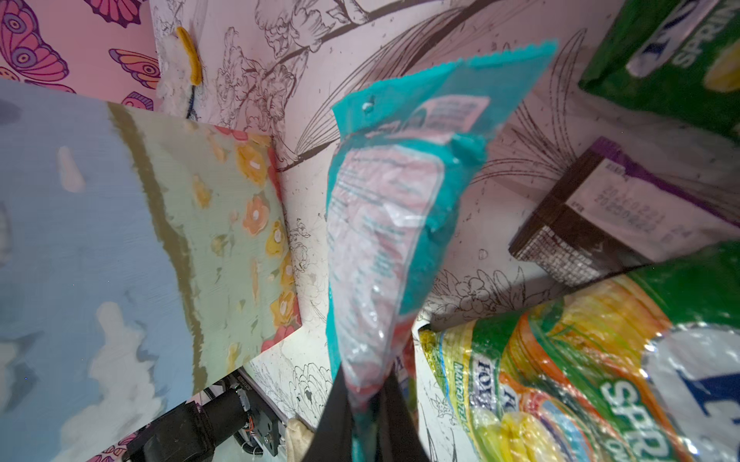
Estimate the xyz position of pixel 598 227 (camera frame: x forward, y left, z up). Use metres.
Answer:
(0.110, -0.099, -0.001)

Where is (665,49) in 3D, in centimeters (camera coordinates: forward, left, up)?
(8.9, -10.4, 5.6)

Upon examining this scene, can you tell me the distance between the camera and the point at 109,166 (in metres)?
0.144

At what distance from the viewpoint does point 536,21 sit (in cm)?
12.5

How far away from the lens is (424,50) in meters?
0.162

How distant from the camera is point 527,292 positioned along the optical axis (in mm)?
146

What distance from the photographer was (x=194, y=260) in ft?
0.606

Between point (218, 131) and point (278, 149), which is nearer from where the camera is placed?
point (218, 131)

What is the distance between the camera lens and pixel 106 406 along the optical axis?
14.4cm

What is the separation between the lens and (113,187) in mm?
144

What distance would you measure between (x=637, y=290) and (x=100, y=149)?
0.259 meters

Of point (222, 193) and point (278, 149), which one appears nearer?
point (222, 193)

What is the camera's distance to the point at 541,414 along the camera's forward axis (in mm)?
118

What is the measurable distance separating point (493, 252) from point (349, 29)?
0.182 meters

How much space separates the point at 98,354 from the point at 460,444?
0.234 meters

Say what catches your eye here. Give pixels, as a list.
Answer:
- teal packet [392,223]

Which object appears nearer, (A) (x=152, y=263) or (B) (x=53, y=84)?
(A) (x=152, y=263)

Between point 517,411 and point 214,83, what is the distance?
1.484 feet
